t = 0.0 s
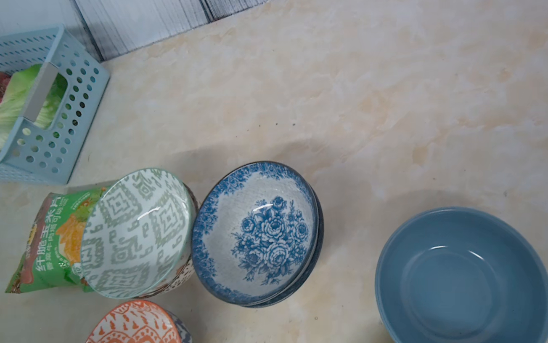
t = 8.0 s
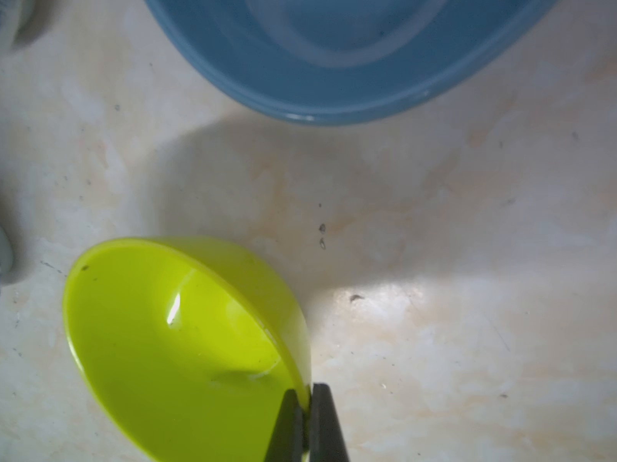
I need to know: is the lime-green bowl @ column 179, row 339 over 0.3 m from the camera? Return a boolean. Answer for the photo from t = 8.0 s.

false

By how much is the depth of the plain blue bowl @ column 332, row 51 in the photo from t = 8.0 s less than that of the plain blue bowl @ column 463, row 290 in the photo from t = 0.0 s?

0.111 m

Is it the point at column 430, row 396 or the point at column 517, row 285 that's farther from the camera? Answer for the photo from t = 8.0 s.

the point at column 430, row 396

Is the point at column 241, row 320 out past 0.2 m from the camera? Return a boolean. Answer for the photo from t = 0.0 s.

true

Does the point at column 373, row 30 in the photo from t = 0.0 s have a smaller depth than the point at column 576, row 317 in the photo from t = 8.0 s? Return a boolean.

false

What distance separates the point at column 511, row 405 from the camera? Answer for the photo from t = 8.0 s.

about 0.128 m

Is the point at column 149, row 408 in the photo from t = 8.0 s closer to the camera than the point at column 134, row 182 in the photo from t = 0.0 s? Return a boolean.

true

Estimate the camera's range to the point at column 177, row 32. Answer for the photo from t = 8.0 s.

about 0.069 m

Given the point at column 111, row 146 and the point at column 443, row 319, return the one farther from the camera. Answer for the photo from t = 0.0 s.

the point at column 111, row 146

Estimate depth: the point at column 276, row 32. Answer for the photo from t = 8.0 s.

about 0.093 m

